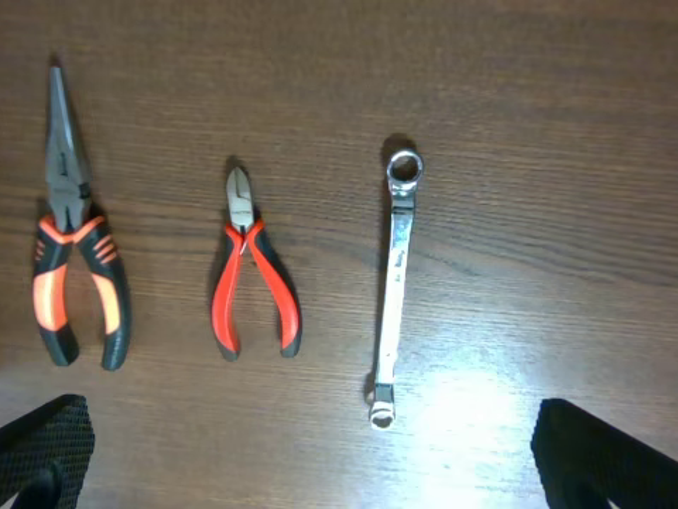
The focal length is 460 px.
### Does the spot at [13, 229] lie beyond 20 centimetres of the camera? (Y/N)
Y

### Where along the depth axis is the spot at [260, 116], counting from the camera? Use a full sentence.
The camera is separated from the spot at [260, 116] by 23.3 centimetres.

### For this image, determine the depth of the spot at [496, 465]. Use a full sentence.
Seen from the camera, the spot at [496, 465] lies at a depth of 30.7 centimetres.

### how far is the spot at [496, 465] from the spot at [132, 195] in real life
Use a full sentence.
The distance separating the spot at [132, 195] and the spot at [496, 465] is roughly 28.4 centimetres.

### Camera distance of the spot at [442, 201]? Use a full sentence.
The range from the camera to the spot at [442, 201] is 24.9 centimetres.

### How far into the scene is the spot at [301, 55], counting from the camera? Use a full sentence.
In this image, the depth of the spot at [301, 55] is roughly 22.5 centimetres.

